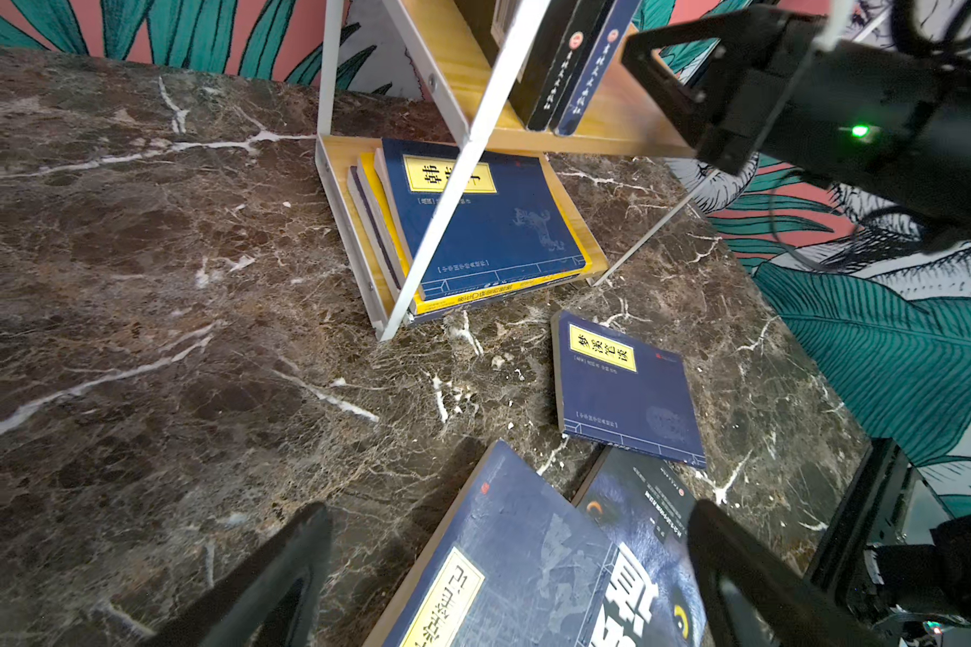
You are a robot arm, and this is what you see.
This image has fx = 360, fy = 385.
The dark book at x=634, y=497 lands on which side, left or right, if the image is flipped side-to-side?
Answer:
left
Judging by the camera image, is 'the gripper is not to the right of the dark book at x=634, y=497' true or false?
Answer:
true
If a vertical line through the gripper splits the frame and I delete the piece lacking the navy book at x=620, y=380, is it the right or left piece that gets deleted?
Answer:
left
